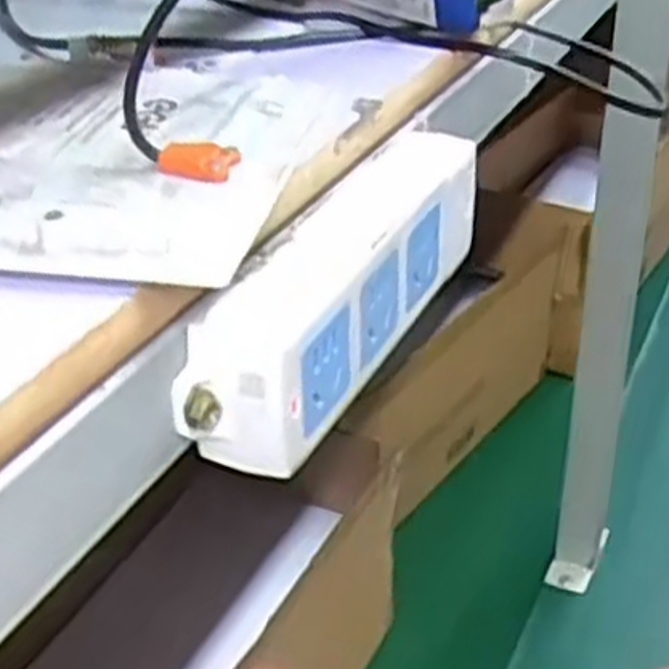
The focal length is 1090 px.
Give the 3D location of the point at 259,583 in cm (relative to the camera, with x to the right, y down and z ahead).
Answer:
(-7.0, 23.0, 100.9)

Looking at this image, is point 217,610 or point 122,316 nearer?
point 122,316

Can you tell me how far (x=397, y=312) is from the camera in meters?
0.386

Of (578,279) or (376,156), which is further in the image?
(578,279)

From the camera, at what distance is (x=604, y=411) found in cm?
158.0

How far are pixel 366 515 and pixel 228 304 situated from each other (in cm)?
57.3

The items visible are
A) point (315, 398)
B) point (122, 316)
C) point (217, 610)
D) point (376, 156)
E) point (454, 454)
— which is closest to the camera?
point (122, 316)

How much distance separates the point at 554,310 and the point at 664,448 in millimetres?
442

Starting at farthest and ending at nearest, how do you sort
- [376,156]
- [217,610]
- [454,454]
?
[454,454] > [217,610] > [376,156]

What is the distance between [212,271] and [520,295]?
98.5 centimetres

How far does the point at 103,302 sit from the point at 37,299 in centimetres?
1.9

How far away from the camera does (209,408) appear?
0.319 m

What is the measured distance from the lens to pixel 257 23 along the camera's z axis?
21.17 inches

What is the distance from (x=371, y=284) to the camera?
363mm

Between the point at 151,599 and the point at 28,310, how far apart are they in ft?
2.462

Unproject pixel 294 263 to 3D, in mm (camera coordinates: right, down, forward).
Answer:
(-13, -23, 352)

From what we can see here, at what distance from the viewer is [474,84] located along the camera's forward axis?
20.70 inches

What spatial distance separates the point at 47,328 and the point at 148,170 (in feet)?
0.236

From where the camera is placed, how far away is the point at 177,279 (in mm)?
304

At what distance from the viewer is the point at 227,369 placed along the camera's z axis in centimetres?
32.0

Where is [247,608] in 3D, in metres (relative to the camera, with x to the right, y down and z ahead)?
(-0.080, 0.255, 1.012)

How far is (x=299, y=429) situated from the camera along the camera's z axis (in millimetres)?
330

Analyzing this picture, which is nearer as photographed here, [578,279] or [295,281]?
[295,281]
